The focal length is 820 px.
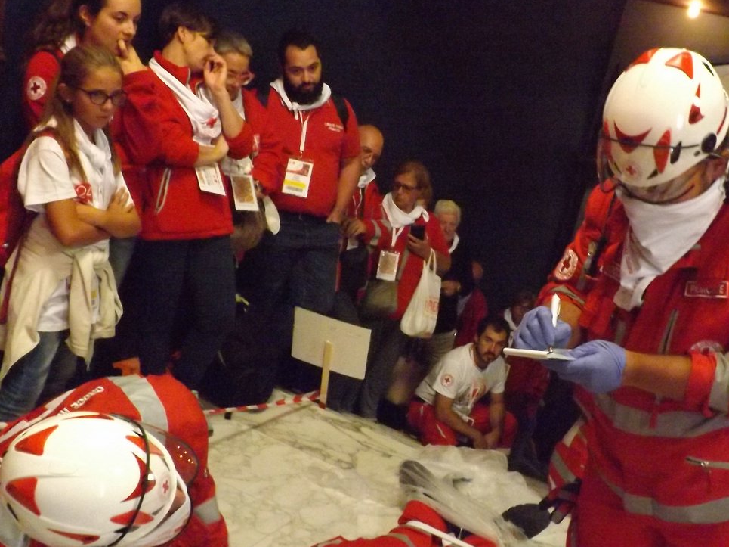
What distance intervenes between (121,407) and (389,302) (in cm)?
207

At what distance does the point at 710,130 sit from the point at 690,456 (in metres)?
0.58

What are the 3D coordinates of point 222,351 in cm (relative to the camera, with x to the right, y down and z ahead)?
(-56, 31, 327)

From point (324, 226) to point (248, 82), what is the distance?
0.62 metres

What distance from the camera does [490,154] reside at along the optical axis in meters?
5.70

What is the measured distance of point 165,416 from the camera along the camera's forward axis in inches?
65.0

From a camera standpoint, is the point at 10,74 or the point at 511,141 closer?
the point at 10,74

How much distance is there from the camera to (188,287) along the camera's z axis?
2.98m

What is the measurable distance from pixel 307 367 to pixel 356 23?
161 centimetres

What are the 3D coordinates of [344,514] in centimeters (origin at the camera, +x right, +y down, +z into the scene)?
(-6, 79, 268)

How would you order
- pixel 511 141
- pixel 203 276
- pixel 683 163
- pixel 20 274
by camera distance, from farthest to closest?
1. pixel 511 141
2. pixel 203 276
3. pixel 20 274
4. pixel 683 163

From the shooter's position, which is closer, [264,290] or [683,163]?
[683,163]

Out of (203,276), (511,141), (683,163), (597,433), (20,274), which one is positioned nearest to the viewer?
(683,163)

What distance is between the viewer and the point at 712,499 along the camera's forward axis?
4.69 feet

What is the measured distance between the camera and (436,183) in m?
5.07

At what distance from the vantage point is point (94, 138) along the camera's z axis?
91.1 inches

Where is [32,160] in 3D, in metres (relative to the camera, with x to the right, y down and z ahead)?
(-0.85, -0.29, 2.19)

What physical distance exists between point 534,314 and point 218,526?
0.78m

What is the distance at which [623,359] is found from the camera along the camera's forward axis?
1380 mm

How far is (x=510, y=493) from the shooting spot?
2.93 m

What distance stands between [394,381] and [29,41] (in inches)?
81.3

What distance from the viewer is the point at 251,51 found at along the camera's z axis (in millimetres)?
3067

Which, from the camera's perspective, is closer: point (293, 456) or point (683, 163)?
point (683, 163)
